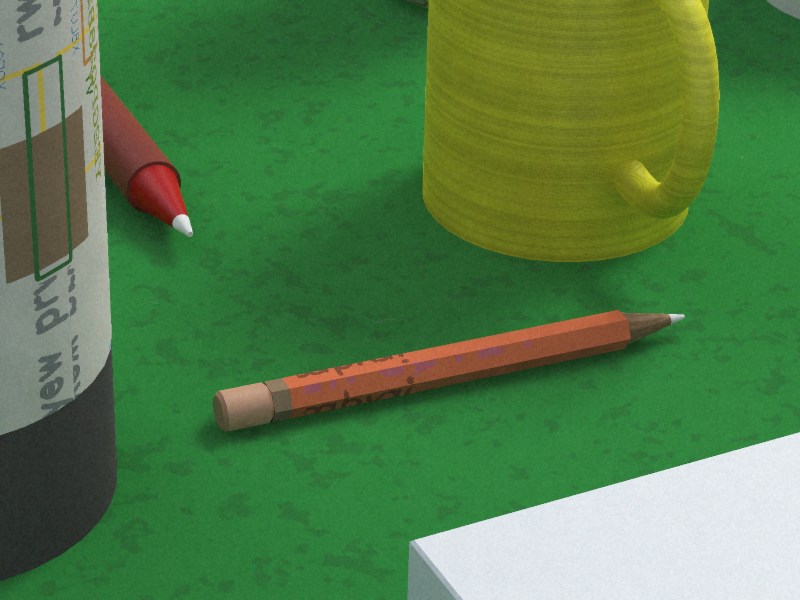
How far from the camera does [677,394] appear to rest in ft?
2.078

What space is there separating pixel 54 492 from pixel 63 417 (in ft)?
0.063

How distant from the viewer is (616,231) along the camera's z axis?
2.261 ft

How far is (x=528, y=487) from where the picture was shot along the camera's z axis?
0.596m

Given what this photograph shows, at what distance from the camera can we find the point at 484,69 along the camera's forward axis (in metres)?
0.669

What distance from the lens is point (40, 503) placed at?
1.826 feet

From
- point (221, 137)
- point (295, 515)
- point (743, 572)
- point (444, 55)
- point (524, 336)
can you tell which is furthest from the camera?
point (221, 137)

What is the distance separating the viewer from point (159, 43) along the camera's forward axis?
0.808 meters

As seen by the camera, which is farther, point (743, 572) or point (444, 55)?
point (444, 55)

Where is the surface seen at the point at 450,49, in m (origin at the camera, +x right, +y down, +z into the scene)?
(0.014, -0.070, 0.677)

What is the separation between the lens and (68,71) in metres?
0.514

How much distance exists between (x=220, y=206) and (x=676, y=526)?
8.88 inches

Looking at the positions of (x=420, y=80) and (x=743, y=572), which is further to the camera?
(x=420, y=80)

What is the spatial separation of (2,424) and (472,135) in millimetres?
194

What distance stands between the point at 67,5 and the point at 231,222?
0.667ft

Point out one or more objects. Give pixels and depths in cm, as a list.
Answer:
- pencil (432, 368): 62.7 cm

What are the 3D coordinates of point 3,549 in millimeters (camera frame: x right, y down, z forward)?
(-91, 57, 555)

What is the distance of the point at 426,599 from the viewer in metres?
0.528
